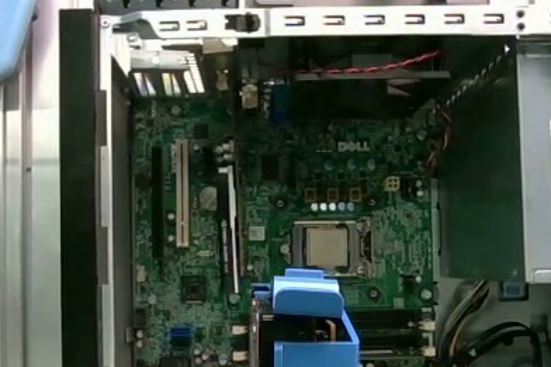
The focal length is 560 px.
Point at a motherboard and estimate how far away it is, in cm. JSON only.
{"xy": [229, 221], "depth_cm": 38.5}
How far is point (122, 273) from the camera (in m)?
0.42
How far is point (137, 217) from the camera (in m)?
0.45
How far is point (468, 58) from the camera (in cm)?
34.5
